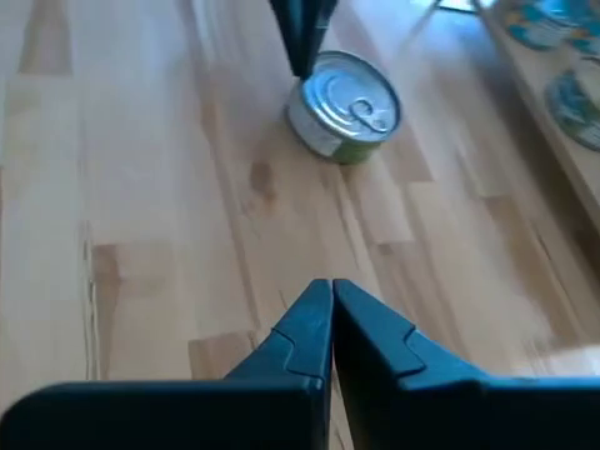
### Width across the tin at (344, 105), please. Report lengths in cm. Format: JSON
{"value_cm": 7}

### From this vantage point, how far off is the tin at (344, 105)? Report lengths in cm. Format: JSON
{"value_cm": 30}

